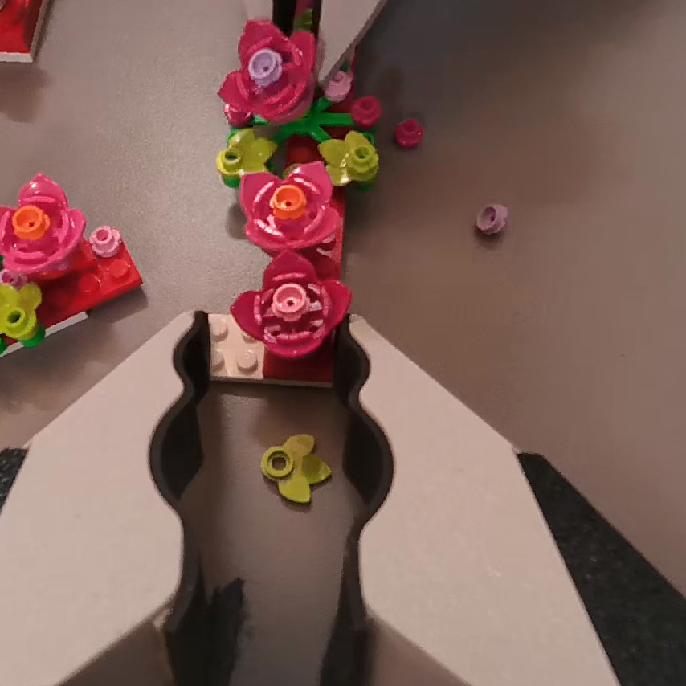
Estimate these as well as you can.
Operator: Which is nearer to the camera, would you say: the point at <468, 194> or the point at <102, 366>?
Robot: the point at <102, 366>
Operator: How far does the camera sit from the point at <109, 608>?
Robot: 0.067m
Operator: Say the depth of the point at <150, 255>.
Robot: 0.165m
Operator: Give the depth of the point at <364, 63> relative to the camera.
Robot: 0.195m
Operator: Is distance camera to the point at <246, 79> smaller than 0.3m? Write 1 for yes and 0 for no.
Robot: 1
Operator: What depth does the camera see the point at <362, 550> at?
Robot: 0.078m
